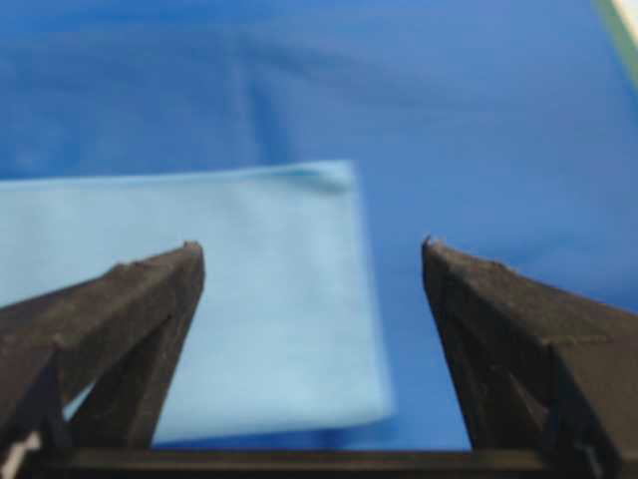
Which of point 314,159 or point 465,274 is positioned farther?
point 314,159

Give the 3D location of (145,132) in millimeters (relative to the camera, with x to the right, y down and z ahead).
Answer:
(-92, -58, 360)

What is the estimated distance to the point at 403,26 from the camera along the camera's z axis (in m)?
0.399

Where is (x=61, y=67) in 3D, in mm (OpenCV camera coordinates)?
(-147, -100, 377)

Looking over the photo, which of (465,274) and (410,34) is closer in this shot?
(465,274)

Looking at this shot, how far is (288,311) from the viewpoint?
0.315 m

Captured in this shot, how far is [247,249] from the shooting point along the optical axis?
0.328 metres

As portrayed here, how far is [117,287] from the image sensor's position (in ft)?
0.357

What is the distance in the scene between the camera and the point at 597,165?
36.2 cm

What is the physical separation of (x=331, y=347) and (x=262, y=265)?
0.179 ft

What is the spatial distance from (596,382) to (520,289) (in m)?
0.034

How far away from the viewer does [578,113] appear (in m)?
0.377

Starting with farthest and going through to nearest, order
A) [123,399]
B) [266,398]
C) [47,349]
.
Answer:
[266,398], [123,399], [47,349]

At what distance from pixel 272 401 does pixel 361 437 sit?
0.145ft

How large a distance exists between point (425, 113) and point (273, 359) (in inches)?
6.72

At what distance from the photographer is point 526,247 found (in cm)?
33.7

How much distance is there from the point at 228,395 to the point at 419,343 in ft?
0.314

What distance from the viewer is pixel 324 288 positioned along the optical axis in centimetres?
32.1

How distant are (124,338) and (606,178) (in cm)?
32.8

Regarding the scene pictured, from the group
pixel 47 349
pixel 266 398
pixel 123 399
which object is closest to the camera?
pixel 47 349

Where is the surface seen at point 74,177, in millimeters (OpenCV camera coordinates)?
(-127, -32, 345)

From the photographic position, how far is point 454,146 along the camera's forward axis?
363 millimetres

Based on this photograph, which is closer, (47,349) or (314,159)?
(47,349)
